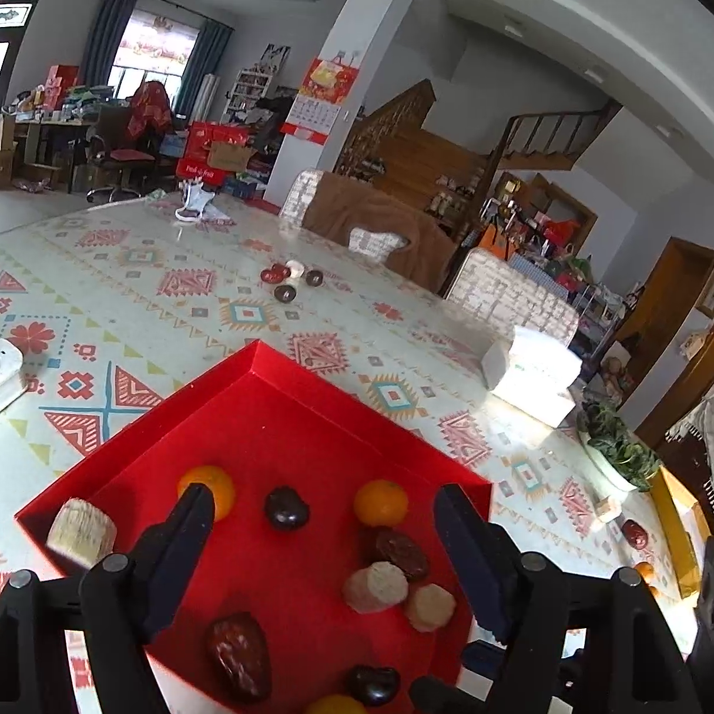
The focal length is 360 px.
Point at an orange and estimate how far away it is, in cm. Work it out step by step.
Position in the image: (379, 503)
Endpoints: (381, 479), (381, 526)
Apparent size = 526 - 479 = 47 px
Real size ≈ 3.1 cm
Distance from the camera = focal length × real size / apparent size = 360 × 3.1 / 47 = 23.7 cm
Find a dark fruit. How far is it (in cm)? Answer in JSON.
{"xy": [373, 686], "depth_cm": 13.6}
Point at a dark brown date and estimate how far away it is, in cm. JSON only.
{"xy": [236, 641], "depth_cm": 13.0}
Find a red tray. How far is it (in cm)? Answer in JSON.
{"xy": [262, 418], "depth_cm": 28.0}
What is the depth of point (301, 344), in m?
0.385
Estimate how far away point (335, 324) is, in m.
0.452
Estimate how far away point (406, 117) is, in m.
3.440
